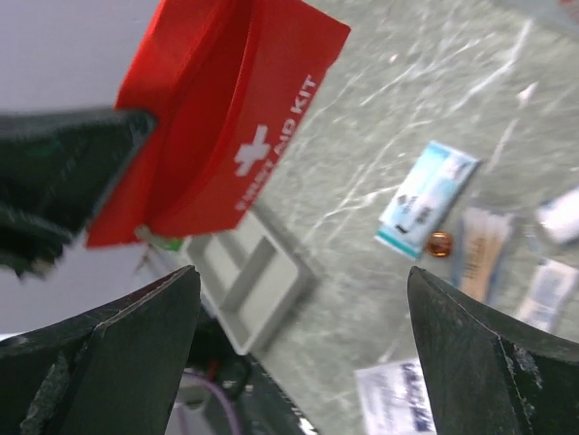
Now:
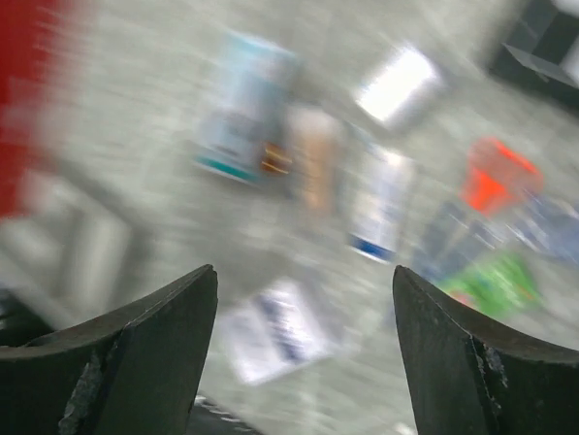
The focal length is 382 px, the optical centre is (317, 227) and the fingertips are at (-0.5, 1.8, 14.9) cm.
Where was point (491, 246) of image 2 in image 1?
out of view
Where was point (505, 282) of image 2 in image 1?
out of view
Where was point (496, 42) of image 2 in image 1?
out of view
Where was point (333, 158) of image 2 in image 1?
[495, 253]
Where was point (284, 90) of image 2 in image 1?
[457, 186]
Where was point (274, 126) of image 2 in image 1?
[444, 215]
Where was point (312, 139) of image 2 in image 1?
[478, 232]
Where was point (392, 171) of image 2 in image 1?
[552, 275]
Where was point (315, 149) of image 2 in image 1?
[480, 241]
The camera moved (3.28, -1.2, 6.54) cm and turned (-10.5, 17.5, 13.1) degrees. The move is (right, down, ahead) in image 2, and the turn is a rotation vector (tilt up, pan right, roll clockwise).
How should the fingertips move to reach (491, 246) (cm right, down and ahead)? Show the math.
Same point in image 1: out of view, so can't triangulate
Depth by eye ≈ 27.8 cm
Right of the camera = (x - centre x) * depth / focal length = (491 - 317) * 27.8 / 382 = 12.7 cm
Down from the camera = (y - centre y) * depth / focal length = (246 - 227) * 27.8 / 382 = 1.4 cm
From the fingertips = (right, down, depth) - fingertips = (12.7, 1.4, 27.8) - (-0.5, 1.8, 14.9) = (13.2, -0.4, 12.9) cm
Would the fingertips close on that exact spot? no
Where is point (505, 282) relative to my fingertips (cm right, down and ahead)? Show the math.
Same point in image 1: out of view, so can't triangulate
Depth by eye ≈ 26.9 cm
Right of the camera ≈ 13.4 cm
Down from the camera ≈ 3.9 cm
From the fingertips = (right, down, depth) - fingertips = (13.4, 3.9, 26.9) - (-0.5, 1.8, 14.9) = (13.9, 2.1, 12.0) cm
Would the fingertips close on that exact spot? no
